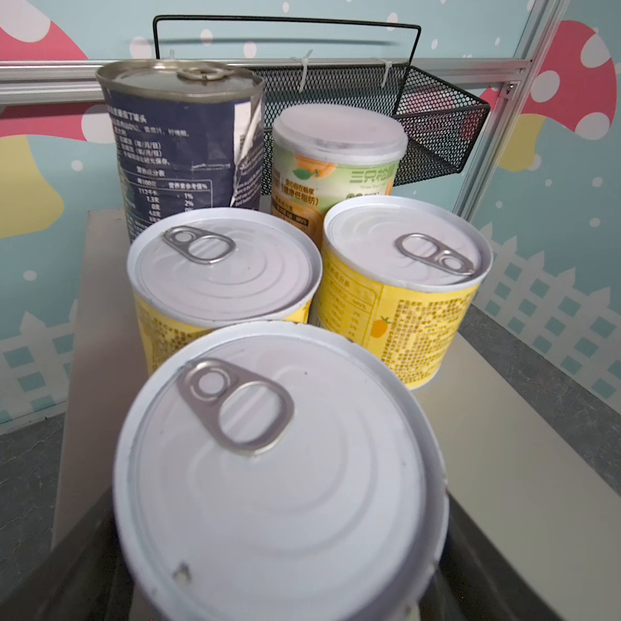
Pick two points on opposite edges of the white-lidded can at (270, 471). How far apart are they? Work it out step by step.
True size: about 7.3 cm
Edge pixels: (114, 471), (444, 471)
Size in the image = 444 - 114 = 330 px
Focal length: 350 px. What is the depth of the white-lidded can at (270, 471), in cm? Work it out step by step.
Distance = focal length * true size / size in the image = 350 * 7.3 / 330 = 7.7 cm
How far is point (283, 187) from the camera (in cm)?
19.8
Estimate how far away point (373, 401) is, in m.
0.09
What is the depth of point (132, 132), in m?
0.14
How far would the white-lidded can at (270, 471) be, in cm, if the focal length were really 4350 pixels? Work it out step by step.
Distance = focal length * true size / size in the image = 4350 * 7.3 / 330 = 96.2 cm
